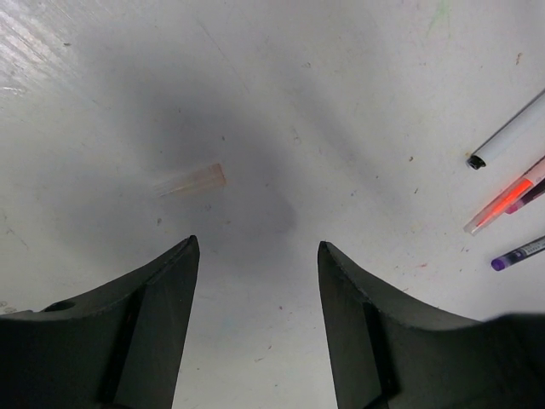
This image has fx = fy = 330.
How close are the fingertips to the small black cap, distance-wise? (in cm) Roughly is fine. Answer in JSON. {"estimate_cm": 15}
Straight-line distance, gripper fingertips to the purple pen seen at (536, 246)? (in cm) Roughly is fine. Answer in JSON. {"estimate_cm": 28}
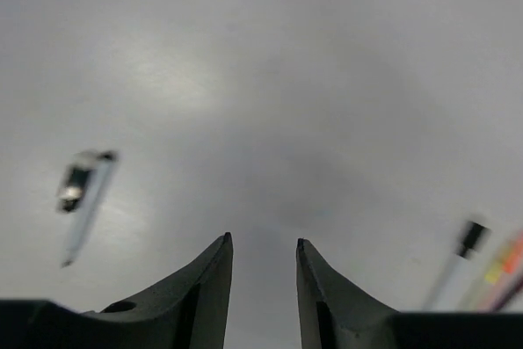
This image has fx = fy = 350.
How close are the fingertips to the white pen seen at (83, 214), distance-wise? (in cm) Roughly is fine. Answer in JSON. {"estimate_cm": 16}
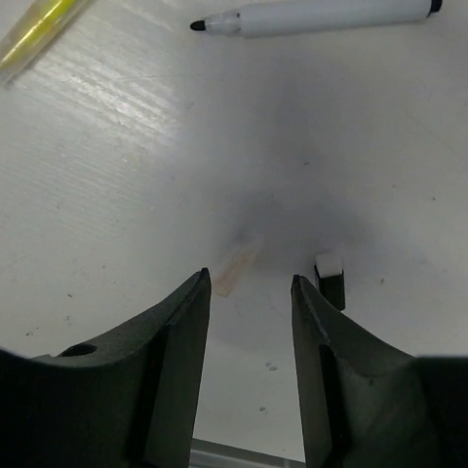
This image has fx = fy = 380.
How close are the fingertips to the yellow pen, distance-wise? (in cm) Roughly is fine. Answer in JSON. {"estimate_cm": 12}
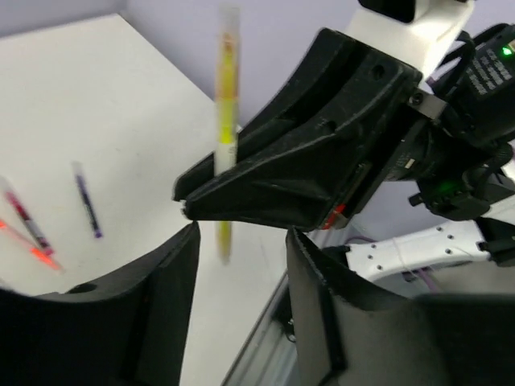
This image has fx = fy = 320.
How close are the fingertips to the yellow pen, distance-wise? (in cm) Roughly is fine. Answer in JSON. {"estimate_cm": 7}
